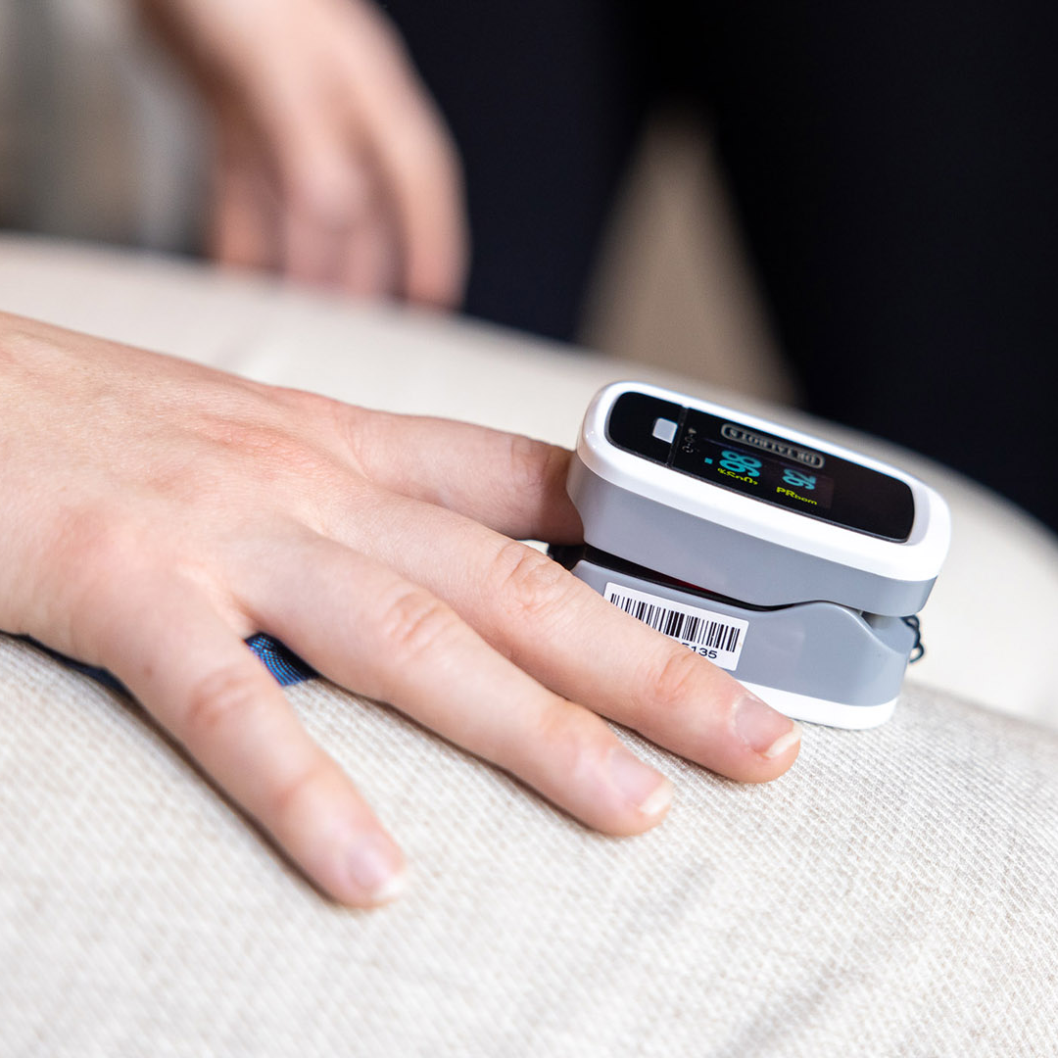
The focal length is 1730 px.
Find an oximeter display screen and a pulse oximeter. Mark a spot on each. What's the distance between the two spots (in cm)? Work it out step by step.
Oximeter display screen: pixel (763, 465), depth ≈ 25.1 cm
Pulse oximeter: pixel (758, 549), depth ≈ 24.3 cm
Offset across the image ≈ 1.2 cm
Depth offset = 25.1 − 24.3 = 0.8 cm
Distance = √(offset across the image² + depth offset²) = √(1.2² + 0.8²) = 1.4 cm
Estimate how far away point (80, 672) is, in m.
0.23
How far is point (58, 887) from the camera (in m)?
0.21
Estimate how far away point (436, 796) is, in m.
0.23
